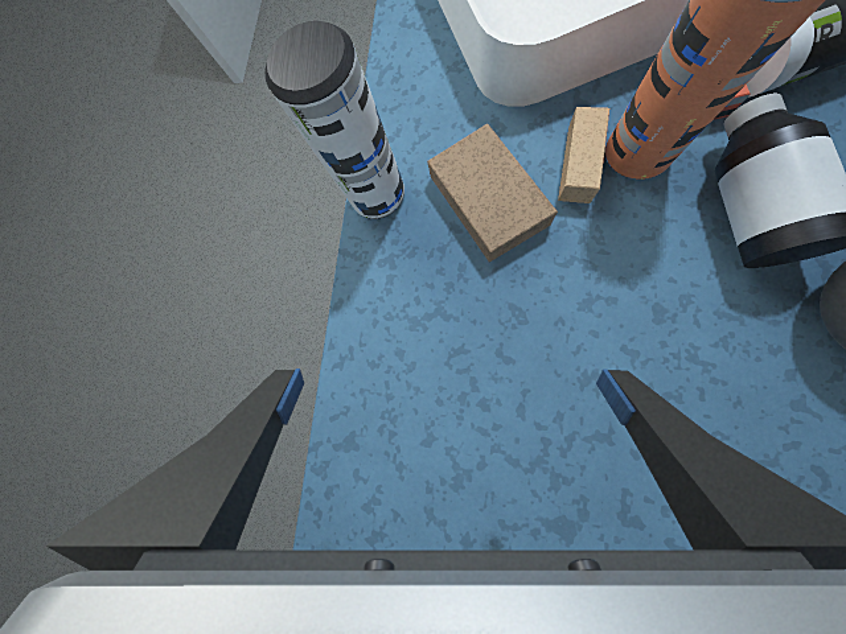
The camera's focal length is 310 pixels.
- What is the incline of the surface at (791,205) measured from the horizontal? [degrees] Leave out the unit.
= 39
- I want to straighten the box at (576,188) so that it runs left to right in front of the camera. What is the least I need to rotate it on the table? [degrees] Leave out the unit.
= 78
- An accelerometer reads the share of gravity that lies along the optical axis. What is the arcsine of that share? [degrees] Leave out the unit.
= 76
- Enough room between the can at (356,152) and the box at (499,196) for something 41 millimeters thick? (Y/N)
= N.
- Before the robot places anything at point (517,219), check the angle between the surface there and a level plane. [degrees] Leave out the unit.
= 0
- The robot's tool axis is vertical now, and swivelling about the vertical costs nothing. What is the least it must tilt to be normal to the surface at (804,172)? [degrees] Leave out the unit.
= 18
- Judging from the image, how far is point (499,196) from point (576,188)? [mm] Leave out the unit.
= 61
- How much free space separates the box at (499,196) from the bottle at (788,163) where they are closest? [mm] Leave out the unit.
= 118
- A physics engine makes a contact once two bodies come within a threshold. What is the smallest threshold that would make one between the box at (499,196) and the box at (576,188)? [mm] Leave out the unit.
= 18
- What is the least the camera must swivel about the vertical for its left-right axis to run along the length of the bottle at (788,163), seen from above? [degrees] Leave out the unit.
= 85
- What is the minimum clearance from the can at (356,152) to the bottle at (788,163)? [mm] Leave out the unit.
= 245
